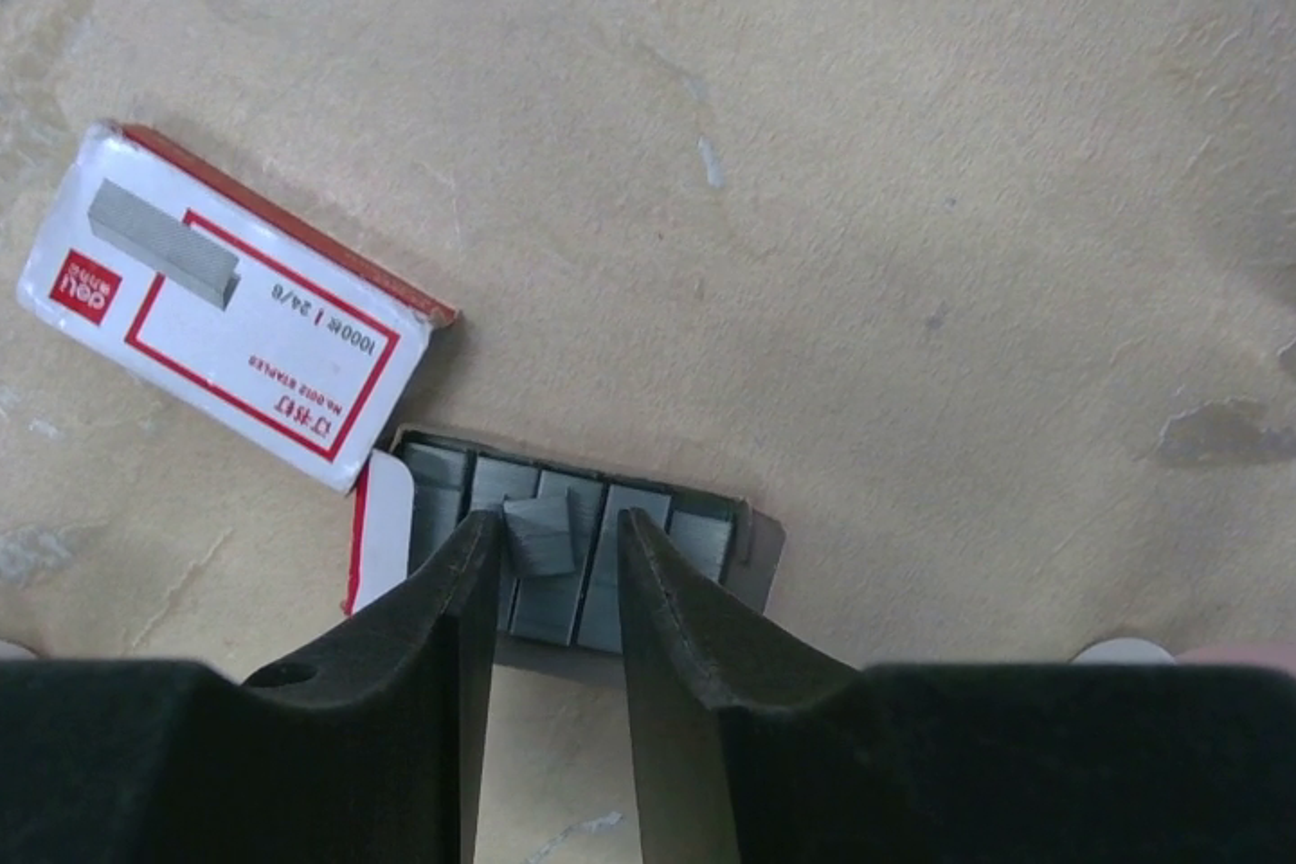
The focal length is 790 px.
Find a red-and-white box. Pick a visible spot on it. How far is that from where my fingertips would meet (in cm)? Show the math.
Where the fingertips would meet: pixel (556, 525), depth ≈ 15.0 cm
Red-and-white box: pixel (227, 333), depth ≈ 13.8 cm
Ahead = object depth − fingertip depth = 13.8 − 15.0 = -1.2 cm
Right of the fingertips ≈ -5.8 cm
Down from the fingertips ≈ -3.5 cm
Distance = √(ahead² + right² + down²) = √((-1.2)² + (-5.8)² + (-3.5)²) = 6.9 cm
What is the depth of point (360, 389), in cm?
13.9
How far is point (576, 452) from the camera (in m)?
0.157
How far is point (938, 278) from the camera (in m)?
0.149
